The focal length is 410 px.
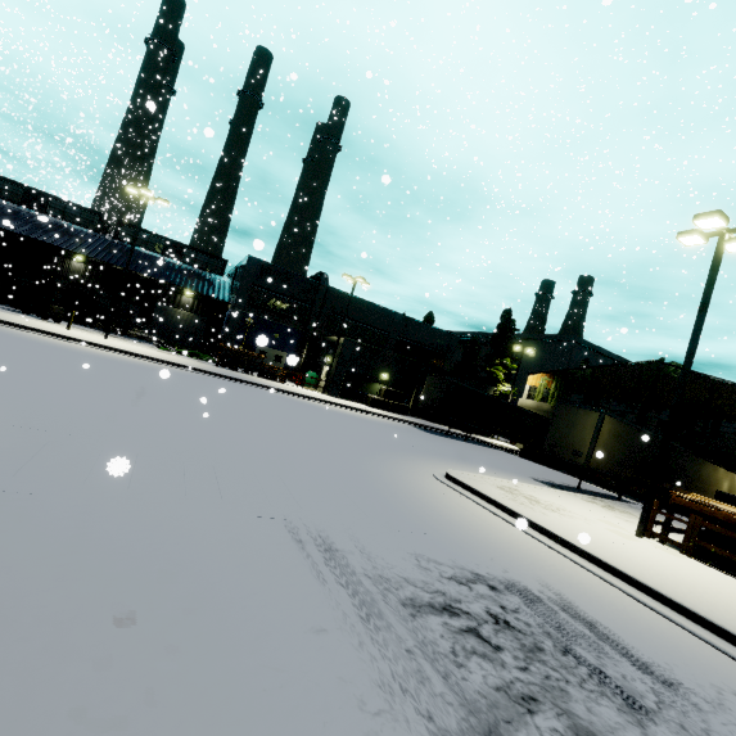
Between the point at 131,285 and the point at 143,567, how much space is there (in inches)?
1682

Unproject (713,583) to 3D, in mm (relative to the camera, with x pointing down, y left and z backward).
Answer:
(5078, -8109, -9402)

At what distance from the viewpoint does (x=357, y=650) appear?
4.05m

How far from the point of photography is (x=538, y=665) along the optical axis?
15.3ft

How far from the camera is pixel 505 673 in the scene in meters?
4.35

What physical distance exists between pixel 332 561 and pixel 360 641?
1635 mm

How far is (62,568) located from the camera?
406 centimetres

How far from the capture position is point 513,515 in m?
11.1

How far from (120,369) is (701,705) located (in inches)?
791

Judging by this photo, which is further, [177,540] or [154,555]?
[177,540]

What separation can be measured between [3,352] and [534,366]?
6097 cm

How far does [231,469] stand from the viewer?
28.3 ft

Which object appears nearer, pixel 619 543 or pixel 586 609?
pixel 586 609

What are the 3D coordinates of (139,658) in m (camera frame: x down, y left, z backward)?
(2.31, 1.81, -3.25)

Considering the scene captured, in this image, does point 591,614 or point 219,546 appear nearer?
point 219,546

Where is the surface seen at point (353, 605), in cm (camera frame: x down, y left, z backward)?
(283, 16, -483)

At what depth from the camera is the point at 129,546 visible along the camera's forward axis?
476cm

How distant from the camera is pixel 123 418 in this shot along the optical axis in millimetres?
10250

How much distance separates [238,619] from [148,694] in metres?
1.12

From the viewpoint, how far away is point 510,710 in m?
3.80

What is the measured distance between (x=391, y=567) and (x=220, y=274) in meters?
45.8

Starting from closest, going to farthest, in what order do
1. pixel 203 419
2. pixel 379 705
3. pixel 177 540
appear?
pixel 379 705 < pixel 177 540 < pixel 203 419

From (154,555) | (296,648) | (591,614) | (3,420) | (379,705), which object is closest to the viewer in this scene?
(379,705)
